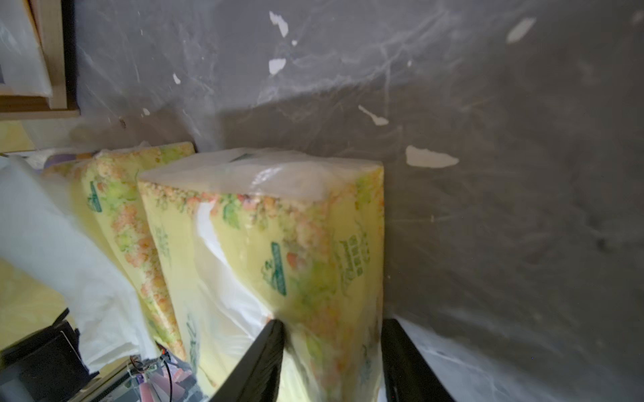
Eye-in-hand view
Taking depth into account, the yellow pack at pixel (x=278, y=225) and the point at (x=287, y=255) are 0.9 centimeters apart.
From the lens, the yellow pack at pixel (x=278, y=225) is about 6.7 centimeters away.
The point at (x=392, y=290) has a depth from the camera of 10.3 centimeters.
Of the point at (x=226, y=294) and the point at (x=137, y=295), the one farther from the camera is the point at (x=137, y=295).
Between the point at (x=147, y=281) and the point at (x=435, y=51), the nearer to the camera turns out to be the point at (x=435, y=51).
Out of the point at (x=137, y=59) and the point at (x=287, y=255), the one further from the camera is the point at (x=137, y=59).
